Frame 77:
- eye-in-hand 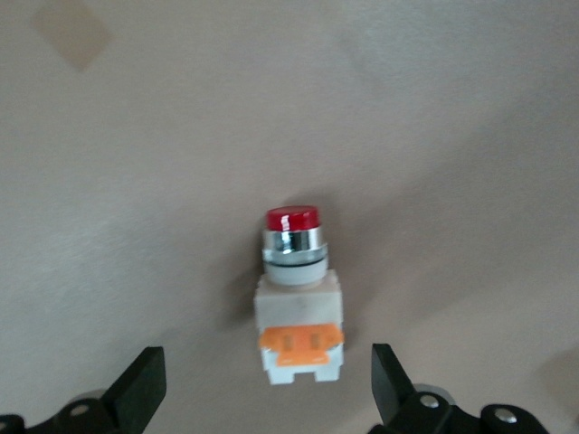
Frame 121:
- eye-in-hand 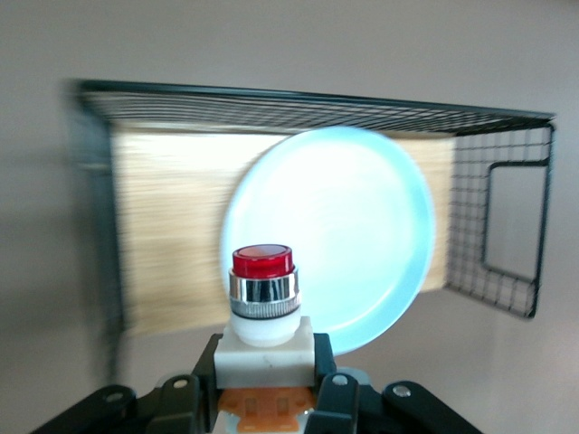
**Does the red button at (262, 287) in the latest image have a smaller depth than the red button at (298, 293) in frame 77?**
Yes

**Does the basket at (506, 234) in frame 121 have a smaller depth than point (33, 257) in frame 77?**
No

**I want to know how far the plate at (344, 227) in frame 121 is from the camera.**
31.1 centimeters

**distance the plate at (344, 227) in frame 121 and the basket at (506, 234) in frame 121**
41.8 centimeters

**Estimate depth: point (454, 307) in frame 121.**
58.2 centimeters

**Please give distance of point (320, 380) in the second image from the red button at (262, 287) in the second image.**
3.8 centimeters

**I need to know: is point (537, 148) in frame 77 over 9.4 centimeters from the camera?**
Yes

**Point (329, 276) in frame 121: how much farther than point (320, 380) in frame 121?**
19.0 centimeters

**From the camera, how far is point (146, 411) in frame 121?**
10.9 centimeters

